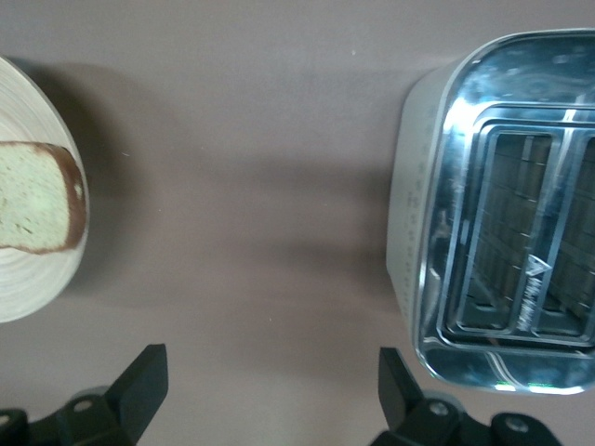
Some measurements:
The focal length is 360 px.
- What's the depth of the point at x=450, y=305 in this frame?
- 25.5 centimetres
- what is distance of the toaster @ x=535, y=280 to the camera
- 24.0 centimetres
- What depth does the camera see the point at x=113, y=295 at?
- 48.8 centimetres
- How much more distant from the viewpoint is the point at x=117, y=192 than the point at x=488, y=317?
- 18.7 centimetres
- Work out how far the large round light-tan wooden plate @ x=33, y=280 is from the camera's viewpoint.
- 45.3 centimetres
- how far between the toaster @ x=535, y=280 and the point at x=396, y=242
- 13.0 centimetres
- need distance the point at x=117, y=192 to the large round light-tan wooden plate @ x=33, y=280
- 15.8 centimetres
